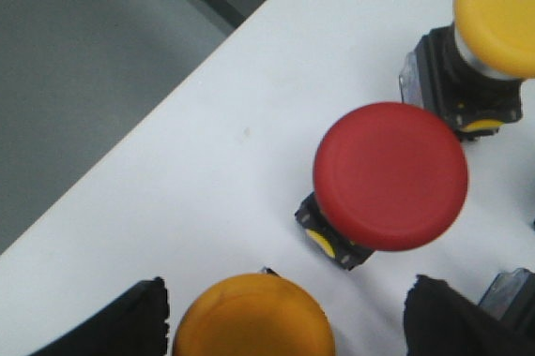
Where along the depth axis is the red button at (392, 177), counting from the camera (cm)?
Depth: 11.3 cm.

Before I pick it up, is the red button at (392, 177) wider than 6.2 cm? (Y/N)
N

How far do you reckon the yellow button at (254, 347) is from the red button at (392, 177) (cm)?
Straight line: 5.2 cm.

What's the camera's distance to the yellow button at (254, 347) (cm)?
10.6 cm or so.

